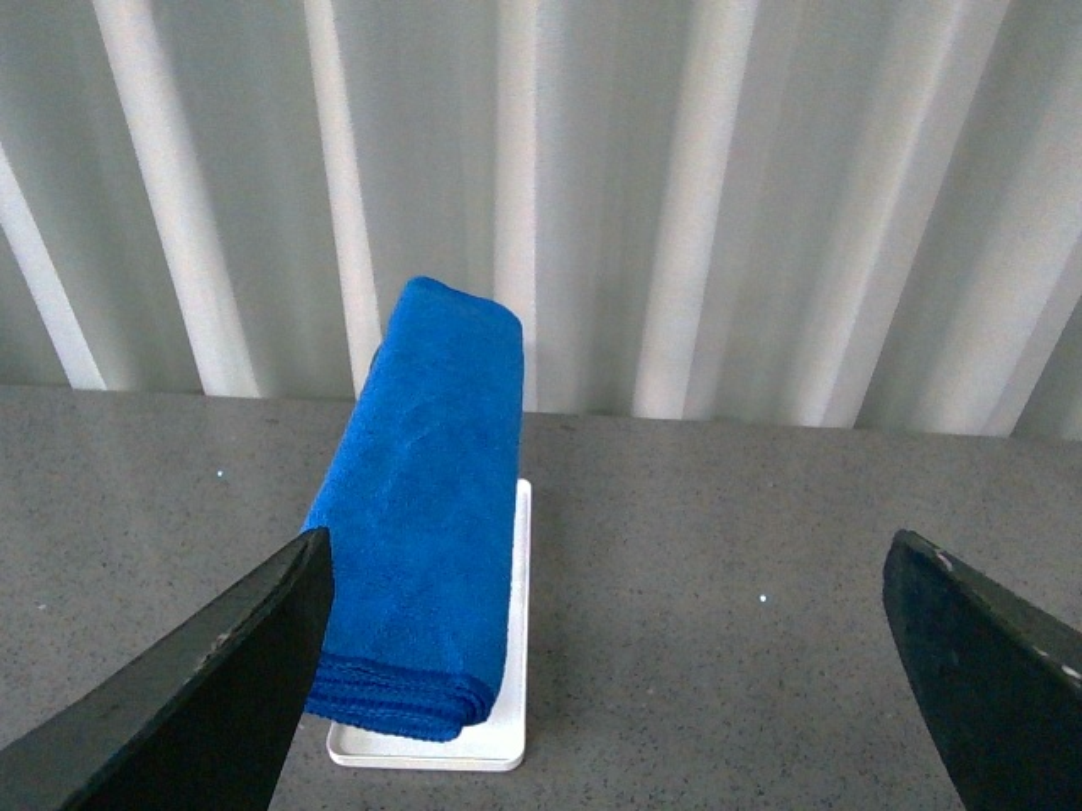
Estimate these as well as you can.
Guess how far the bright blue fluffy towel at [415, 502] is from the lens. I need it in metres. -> Estimated at 0.327 m.
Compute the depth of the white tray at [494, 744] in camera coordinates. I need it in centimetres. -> That's 37.3 cm.
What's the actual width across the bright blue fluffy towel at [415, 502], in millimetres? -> About 97 mm.
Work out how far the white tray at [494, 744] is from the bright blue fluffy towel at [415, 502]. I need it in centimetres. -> 15.2 cm
